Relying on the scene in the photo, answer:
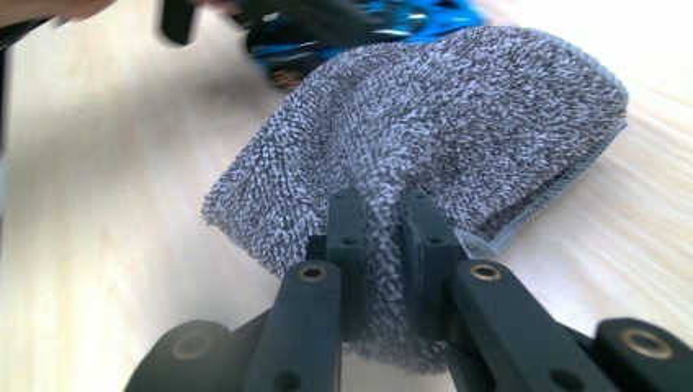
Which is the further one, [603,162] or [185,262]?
[185,262]

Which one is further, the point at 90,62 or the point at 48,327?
the point at 90,62

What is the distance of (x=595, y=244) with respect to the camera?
142 mm

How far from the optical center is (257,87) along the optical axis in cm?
25.4

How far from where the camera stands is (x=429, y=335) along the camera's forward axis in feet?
0.250

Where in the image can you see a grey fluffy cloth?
(442, 123)

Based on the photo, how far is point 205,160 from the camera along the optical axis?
22.7 cm

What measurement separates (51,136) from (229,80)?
163 mm

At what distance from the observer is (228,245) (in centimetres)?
18.8

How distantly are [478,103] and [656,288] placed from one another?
0.321ft

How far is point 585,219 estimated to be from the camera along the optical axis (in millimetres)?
148

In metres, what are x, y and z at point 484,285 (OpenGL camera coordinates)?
(0.025, -0.016, -0.065)

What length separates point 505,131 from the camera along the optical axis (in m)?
0.108

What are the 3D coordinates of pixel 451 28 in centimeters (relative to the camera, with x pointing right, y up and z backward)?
(6.0, 9.6, -20.2)

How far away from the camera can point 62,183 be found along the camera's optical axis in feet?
0.833

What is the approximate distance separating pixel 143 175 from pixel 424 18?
205mm

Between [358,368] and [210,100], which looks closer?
[358,368]

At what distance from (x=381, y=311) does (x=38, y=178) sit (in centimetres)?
30.3
